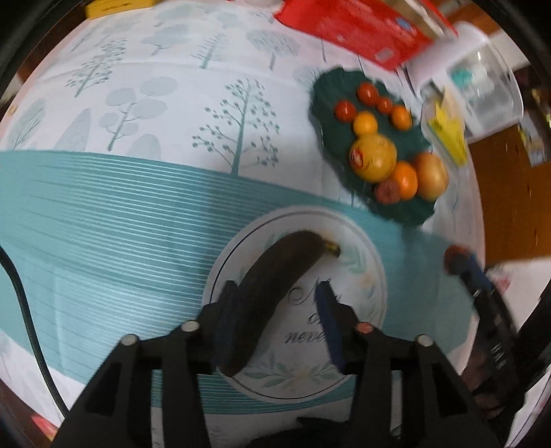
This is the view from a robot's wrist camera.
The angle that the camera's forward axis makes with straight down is 21°.
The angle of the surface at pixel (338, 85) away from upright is 62°.
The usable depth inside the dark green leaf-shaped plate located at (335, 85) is 2.0 centimeters.
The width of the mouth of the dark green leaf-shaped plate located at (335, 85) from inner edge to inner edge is 21.4 centimeters.
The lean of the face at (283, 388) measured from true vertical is 90°.
